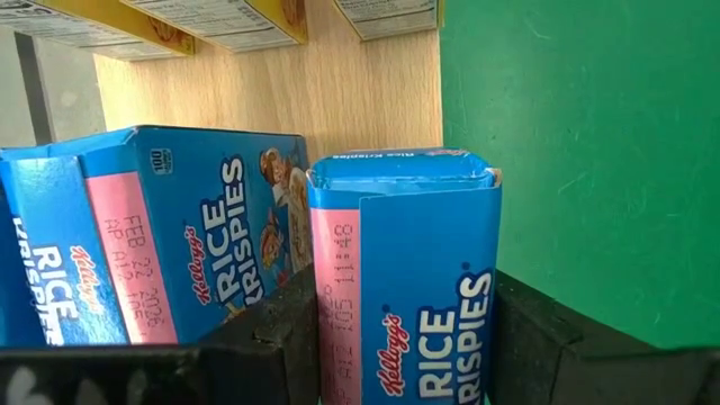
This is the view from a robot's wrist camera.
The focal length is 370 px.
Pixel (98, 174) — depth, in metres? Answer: 0.081
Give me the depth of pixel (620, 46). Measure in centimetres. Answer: 28.6
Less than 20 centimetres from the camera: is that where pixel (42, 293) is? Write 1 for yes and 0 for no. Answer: 1
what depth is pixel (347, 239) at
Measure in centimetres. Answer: 7.3
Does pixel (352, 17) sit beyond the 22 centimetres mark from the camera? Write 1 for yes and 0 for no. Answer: 0
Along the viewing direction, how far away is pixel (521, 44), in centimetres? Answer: 29.8
